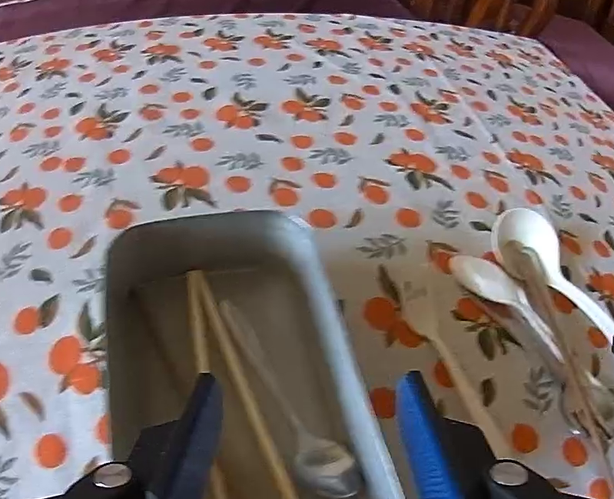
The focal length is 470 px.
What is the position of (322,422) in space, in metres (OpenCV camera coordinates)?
(0.009, 0.099, 0.258)

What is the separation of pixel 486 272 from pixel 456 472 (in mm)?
276

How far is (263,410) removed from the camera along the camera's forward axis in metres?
0.258

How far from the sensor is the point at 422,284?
1.100 ft

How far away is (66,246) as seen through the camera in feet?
1.050

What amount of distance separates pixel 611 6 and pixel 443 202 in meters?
1.485

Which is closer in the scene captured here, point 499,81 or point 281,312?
point 281,312

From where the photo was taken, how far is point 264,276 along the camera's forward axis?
318mm

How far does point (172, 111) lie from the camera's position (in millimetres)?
443

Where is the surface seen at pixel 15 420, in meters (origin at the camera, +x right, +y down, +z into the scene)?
(-0.175, 0.101, 0.231)

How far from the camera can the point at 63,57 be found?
1.679 ft

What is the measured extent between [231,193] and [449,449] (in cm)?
31.6

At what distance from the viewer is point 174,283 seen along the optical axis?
307 millimetres

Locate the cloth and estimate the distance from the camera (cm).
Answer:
[237,128], 43.1 cm

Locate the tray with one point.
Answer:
(325, 328)

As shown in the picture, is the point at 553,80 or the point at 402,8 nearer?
the point at 553,80

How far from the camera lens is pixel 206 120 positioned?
0.437 meters

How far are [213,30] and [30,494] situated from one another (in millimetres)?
570
